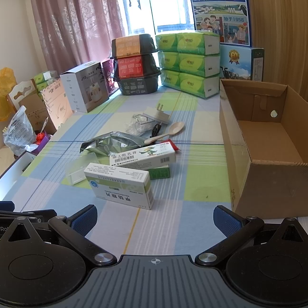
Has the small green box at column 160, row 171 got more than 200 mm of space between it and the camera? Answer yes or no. yes
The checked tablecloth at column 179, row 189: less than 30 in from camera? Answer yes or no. yes
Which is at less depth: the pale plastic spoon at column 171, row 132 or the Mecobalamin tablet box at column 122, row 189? The Mecobalamin tablet box is closer to the camera.
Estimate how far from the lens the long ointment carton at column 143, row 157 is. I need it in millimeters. 336 mm, roughly.
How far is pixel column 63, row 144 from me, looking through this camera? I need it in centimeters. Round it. Its depth is about 53 cm.
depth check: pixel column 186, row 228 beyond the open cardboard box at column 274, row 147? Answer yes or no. no
